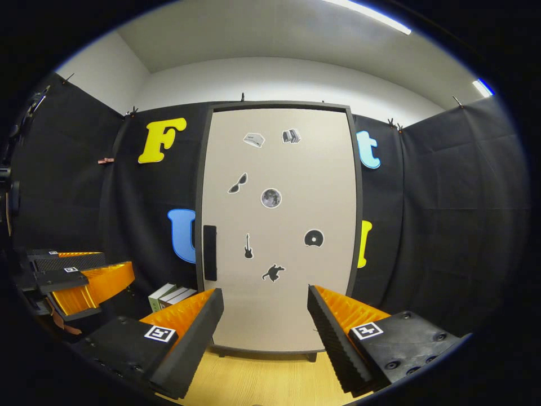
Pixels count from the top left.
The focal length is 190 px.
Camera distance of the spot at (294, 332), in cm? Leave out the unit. 32.5
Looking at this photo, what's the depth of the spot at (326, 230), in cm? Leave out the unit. 34.9
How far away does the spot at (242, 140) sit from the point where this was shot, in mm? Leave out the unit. 385
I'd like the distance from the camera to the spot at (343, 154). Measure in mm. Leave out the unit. 359
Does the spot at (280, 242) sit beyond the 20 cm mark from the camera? Yes
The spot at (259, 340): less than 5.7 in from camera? No
